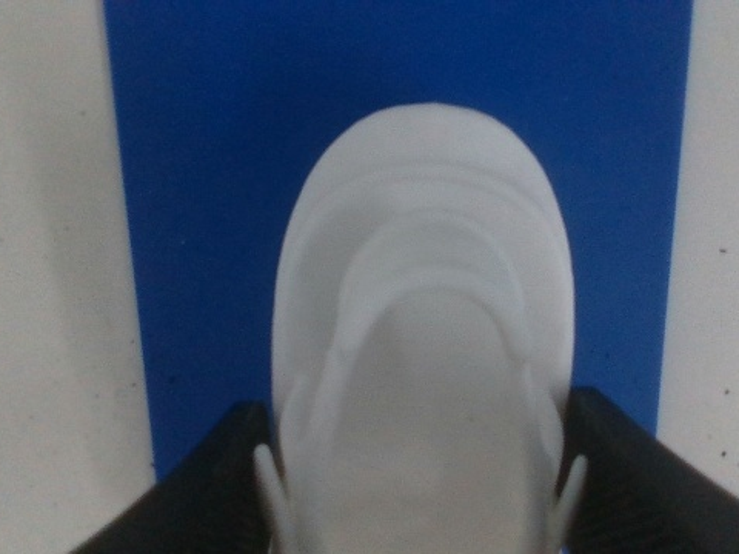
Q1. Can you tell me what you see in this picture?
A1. A pale, smooth object with a rounded end and curved ridges is seen close up over a flat surface, with dark gripper parts at the bottom of the view.

Q2. How far from pixel (x=271, y=231) is pixel (x=137, y=385) (mm)? No need to be exact.
A2. 45mm

Q3. Which sits closer to the camera, the mat seen at (x=211, y=154) or the spot seen at (x=427, y=277), in this frame?
A3. The spot seen at (x=427, y=277)

Q4. Give the depth of pixel (x=419, y=502) relative to the camera. Use mm. No need to be exact.
A4. 112mm

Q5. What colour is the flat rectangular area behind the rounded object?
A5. It is dark blue.

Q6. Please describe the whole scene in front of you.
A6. A whitish object with a rounded top and arched ridges fills the middle of the view, slightly out of focus. Behind it is a flat blue area, with a pale surface dotted with small dark specks on both sides. Dark, blurry gripper parts show at the lower left and lower right.

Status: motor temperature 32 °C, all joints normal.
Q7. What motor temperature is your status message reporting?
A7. 32 °C

Q8. Check whether the distance from the camera to pixel (x=168, y=239) exceeds 70mm. (yes/no)
A8. Yes

